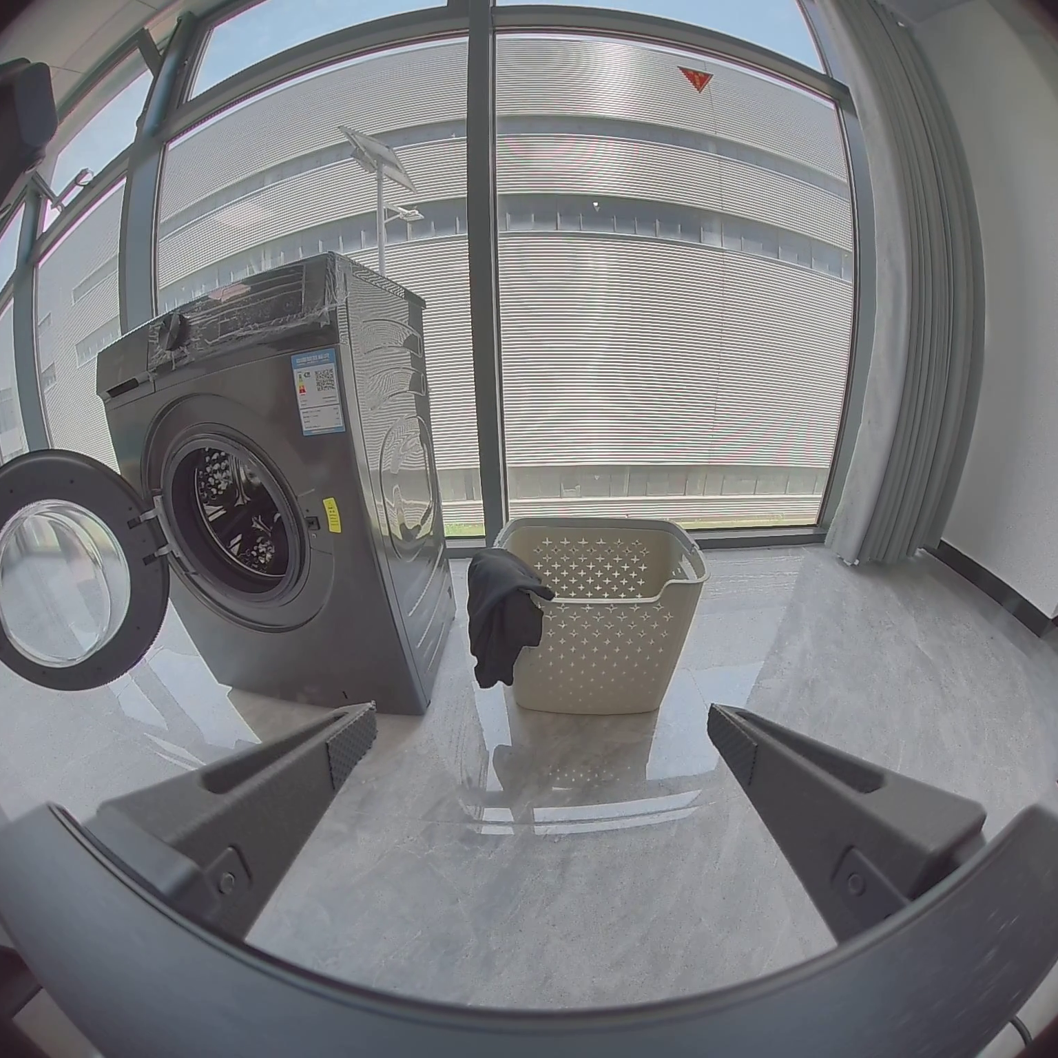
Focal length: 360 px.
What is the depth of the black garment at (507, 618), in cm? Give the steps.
Physical size: about 11.6 cm
Endpoints: (469, 618), (542, 618)
Size in pixels = 542 - 469 = 73 px
Distance from the camera = focal length * physical size / size in pixels = 360 * 11.6 / 73 = 57.2 cm
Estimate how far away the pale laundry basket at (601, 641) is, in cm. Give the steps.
Physical size: about 41.4 cm
Endpoints: (601, 518), (601, 713)
Size in pixels = 713 - 518 = 195 px
Distance from the camera = focal length * physical size / size in pixels = 360 * 41.4 / 195 = 76.4 cm
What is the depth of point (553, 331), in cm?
105.8
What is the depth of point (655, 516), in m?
1.37
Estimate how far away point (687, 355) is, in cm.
110.0
